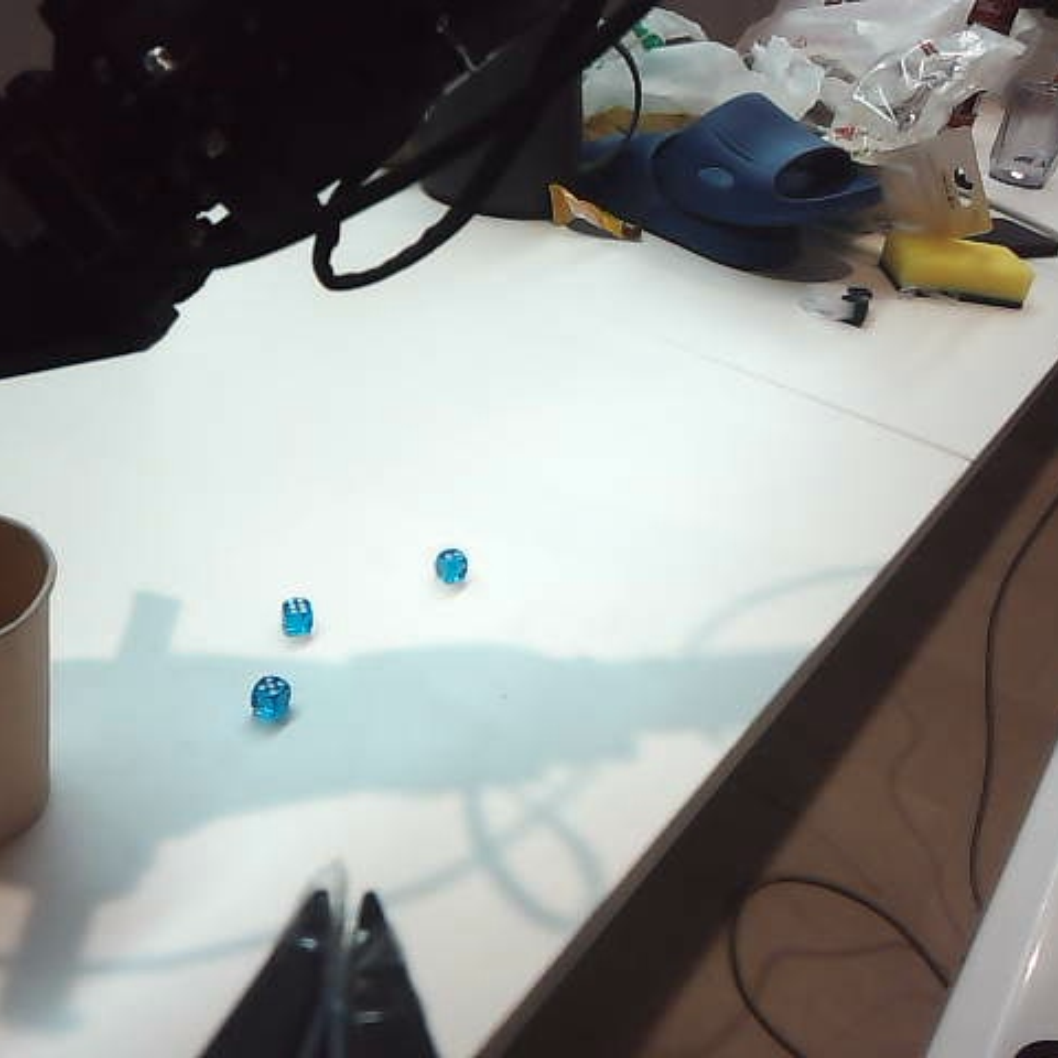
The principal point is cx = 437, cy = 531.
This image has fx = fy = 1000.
(1) Roughly where is the yellow sponge relative to the camera, in metres? Use x right, y down, z forward for the axes and give x, y, z.
Solution: (0.435, -0.221, 0.836)
(2) Taking the camera as the origin, where is the blue dice? Express it as x, y, z in metres along x right, y down, z forward.
Solution: (-0.058, 0.037, 0.418)
